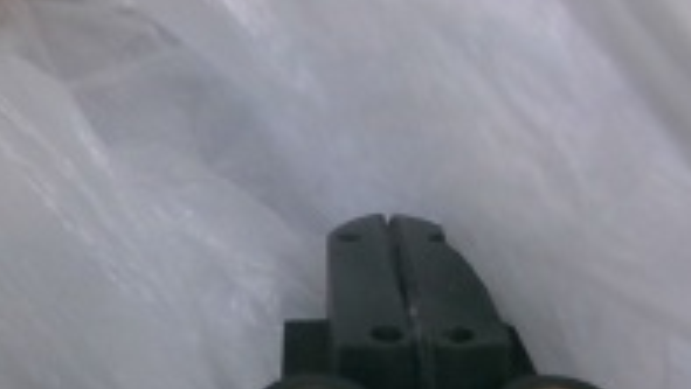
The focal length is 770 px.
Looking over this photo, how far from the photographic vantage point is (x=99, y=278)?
129 mm

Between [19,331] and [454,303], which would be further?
[19,331]

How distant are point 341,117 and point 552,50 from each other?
41 mm

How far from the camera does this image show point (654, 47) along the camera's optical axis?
143 millimetres

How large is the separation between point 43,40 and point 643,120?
116 mm

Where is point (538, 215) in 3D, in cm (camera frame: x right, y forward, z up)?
(3.4, 13.7, -0.4)

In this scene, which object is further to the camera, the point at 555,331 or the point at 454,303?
the point at 555,331

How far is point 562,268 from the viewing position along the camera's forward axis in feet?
0.445

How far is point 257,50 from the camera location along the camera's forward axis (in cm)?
14.3

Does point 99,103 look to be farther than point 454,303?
Yes

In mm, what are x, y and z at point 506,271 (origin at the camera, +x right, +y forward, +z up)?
(28, 136, -14)

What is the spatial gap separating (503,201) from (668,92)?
1.48 inches

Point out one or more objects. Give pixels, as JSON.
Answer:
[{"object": "white film", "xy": [633, 78]}]

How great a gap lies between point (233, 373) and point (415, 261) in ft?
0.139

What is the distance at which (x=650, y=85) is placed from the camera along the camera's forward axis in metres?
0.144

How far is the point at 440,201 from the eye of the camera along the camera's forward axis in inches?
5.43

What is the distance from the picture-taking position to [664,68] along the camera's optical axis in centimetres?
14.3

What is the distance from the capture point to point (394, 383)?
79mm
